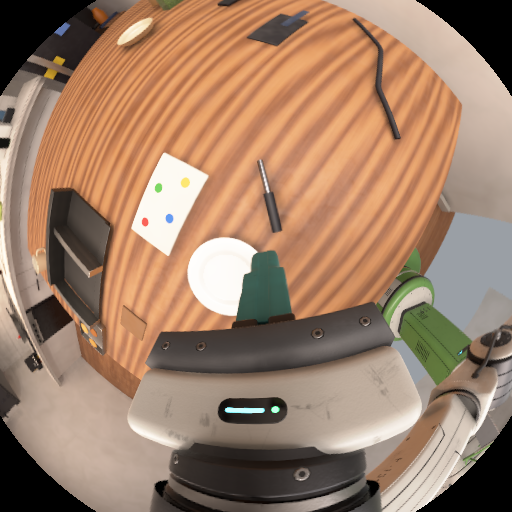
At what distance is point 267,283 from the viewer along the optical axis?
0.11m

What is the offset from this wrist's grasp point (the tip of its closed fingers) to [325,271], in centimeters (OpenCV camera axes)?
(13.8, 2.5, 21.3)

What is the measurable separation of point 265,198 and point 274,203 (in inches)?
0.74

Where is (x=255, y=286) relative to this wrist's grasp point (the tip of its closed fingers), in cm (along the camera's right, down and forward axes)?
(-1.0, 1.0, -4.8)

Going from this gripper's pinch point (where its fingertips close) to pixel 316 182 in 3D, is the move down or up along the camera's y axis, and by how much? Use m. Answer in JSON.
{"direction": "up", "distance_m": 0.151}

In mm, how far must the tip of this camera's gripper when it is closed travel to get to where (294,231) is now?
215

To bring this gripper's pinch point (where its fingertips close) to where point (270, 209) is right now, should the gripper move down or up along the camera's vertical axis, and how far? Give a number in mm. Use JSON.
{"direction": "up", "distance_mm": 93}

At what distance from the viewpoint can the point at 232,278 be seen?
38.2 cm

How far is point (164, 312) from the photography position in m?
0.43

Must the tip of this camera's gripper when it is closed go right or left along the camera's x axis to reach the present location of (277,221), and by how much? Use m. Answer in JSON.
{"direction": "right", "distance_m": 0.030}

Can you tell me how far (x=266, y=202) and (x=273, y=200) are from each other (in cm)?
1.3

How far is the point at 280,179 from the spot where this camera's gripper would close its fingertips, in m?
0.23

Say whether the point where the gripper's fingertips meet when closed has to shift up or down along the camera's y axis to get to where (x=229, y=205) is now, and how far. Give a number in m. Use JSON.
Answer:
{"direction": "up", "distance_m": 0.108}

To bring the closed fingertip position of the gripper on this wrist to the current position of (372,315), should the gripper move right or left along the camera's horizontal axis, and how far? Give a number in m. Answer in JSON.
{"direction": "right", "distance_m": 0.032}

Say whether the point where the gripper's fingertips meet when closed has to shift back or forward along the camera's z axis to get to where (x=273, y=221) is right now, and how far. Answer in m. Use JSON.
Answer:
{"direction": "forward", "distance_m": 0.176}

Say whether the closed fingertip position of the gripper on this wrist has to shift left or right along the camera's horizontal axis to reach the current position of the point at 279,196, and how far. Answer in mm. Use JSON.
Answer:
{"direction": "right", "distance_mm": 35}

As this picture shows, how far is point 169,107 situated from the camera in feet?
0.95

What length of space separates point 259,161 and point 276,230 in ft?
0.44

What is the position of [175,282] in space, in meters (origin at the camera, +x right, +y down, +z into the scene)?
(-0.193, 0.064, 0.404)

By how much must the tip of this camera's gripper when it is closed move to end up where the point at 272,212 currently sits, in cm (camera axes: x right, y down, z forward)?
(2.1, -8.8, 17.1)
